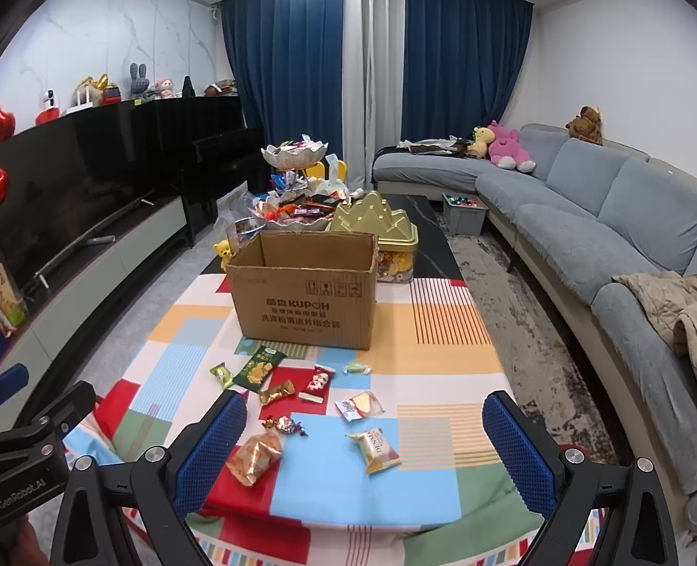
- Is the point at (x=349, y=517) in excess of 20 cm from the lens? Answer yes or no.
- Yes
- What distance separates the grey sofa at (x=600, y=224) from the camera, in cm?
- 107.8 cm
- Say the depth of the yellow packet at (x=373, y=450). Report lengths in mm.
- 304 mm
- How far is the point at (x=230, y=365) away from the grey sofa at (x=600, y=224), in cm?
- 166.5 cm
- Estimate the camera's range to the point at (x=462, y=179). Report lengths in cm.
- 188.9 cm
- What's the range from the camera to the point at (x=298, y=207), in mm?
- 738 mm
